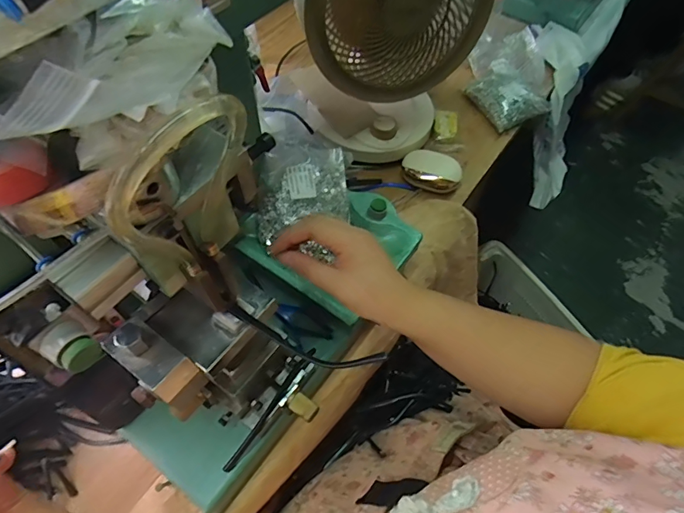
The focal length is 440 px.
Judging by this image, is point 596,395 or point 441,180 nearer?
point 596,395

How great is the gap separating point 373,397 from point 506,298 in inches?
28.91

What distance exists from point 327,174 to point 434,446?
1.093ft

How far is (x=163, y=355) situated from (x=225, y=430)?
0.138 meters

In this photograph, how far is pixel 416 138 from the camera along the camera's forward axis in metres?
0.647

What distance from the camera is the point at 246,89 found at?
0.433 meters

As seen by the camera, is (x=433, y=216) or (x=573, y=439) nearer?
(x=573, y=439)

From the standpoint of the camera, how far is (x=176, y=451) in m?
0.420

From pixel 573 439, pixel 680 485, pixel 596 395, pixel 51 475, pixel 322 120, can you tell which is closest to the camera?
pixel 680 485

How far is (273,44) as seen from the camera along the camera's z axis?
0.830 metres

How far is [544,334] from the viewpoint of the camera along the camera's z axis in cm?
37.1

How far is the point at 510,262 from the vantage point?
3.729 feet

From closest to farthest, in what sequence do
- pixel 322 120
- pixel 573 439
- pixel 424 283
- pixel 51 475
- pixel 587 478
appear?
1. pixel 587 478
2. pixel 573 439
3. pixel 51 475
4. pixel 424 283
5. pixel 322 120

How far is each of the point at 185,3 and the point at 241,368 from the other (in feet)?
0.954

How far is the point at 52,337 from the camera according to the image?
0.793 feet

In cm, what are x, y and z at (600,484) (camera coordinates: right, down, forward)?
(15.0, 13.2, 25.2)

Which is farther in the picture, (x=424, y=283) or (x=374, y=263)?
(x=424, y=283)

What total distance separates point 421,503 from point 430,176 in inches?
17.34

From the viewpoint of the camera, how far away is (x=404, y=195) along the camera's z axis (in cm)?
66.2

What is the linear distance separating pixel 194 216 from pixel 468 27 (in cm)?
43.7

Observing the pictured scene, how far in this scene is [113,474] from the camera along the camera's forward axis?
46.0 cm

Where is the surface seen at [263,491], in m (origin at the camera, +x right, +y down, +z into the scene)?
(-0.079, 0.237, 0.451)

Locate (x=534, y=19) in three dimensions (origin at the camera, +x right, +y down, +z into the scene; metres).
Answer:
(0.410, -0.503, 0.925)
